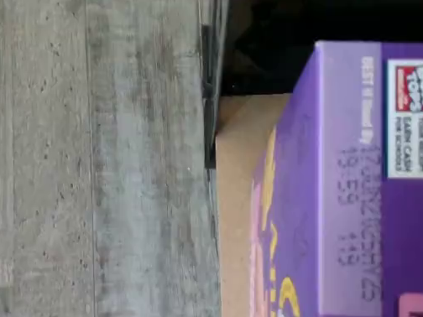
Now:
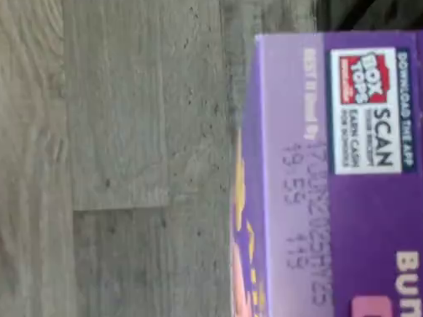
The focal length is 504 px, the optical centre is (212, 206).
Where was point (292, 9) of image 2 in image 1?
[174, 46]
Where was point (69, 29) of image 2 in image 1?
out of view
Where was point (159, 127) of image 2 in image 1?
[6, 186]
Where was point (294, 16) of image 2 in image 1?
[176, 54]
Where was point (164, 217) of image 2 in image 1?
[7, 301]
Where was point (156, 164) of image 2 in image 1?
[0, 233]
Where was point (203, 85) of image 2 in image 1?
[63, 135]
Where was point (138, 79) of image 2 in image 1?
out of view
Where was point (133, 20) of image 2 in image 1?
out of view
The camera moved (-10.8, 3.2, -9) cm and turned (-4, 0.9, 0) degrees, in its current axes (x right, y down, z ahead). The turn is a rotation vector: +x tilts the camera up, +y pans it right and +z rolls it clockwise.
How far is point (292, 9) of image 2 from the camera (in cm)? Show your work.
In image 1: (174, 46)
Lens distortion: small
Without the rotation = (174, 46) rotated by (4, -0.9, 0) degrees = (165, 6)
Shift in x = 165 - 292 = -127 px
Pixels from centre = 165 - 212 = -47 px
Depth = (focal length × move right - pixels from centre × move ahead) / shift = (504 × (-10.8) - (-47) × (-9)) / (-127) = (-5443.2 - 423) / (-127) = -5866.2 / (-127) = 46.2 cm
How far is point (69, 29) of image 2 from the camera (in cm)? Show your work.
In image 1: out of view, so can't triangulate
Estimated depth ≈ 45.7 cm
